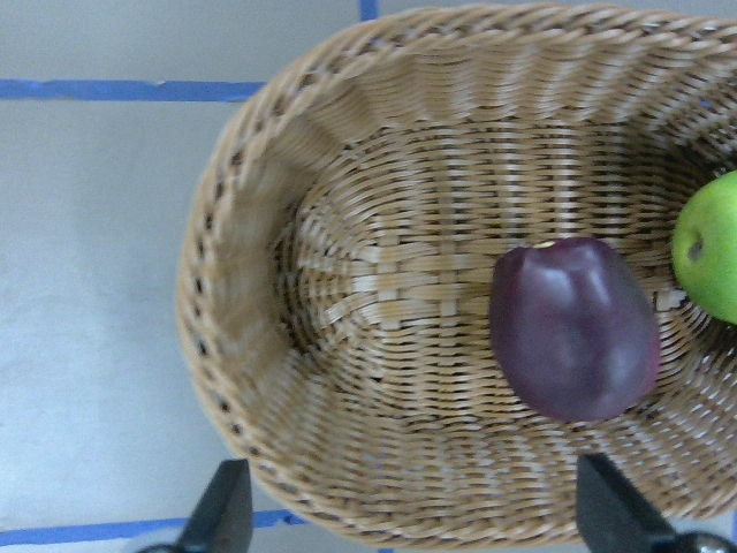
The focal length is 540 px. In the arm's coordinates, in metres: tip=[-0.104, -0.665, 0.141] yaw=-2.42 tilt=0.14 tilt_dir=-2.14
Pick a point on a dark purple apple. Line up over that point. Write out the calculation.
Dark purple apple: pixel (571, 317)
Spot straight below the gripper: (360, 364)
Offset right in the picture ≈ 0.088 m
Offset up in the picture ≈ 0.032 m
Picture right, in the arm's axes = (cos(yaw), sin(yaw)) = (cos(-2.42), sin(-2.42)) = (-0.751, -0.661)
Picture up, in the arm's axes = (-sin(yaw), cos(yaw)) = (0.661, -0.751)
Move = offset right × picture right + offset up × picture up = 0.088 × (-0.751, -0.661) + 0.032 × (0.661, -0.751) = (-0.045, -0.082) m
New position = tip + move = (-0.104, -0.665) + (-0.045, -0.082) = (-0.149, -0.747) m
Length of the move = √((-0.045)² + (-0.082)²) = 0.094 m
Lined up to begin with (within 0.02 m)? 0.094 ≥ 0.02, so no
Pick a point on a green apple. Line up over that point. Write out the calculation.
Green apple: pixel (705, 235)
Spot straight below the gripper: (360, 364)
Offset right in the picture ≈ 0.168 m
Offset up in the picture ≈ 0.067 m
Picture right, in the arm's axes = (cos(yaw), sin(yaw)) = (cos(-2.42), sin(-2.42)) = (-0.751, -0.661)
Picture up, in the arm's axes = (-sin(yaw), cos(yaw)) = (0.661, -0.751)
Move = offset right × picture right + offset up × picture up = 0.168 × (-0.751, -0.661) + 0.067 × (0.661, -0.751) = (-0.082, -0.161) m
New position = tip + move = (-0.104, -0.665) + (-0.082, -0.161) = (-0.186, -0.826) m
Length of the move = √((-0.082)² + (-0.161)²) = 0.181 m
Lined up to begin with (within 0.02 m)? 0.181 ≥ 0.02, so no
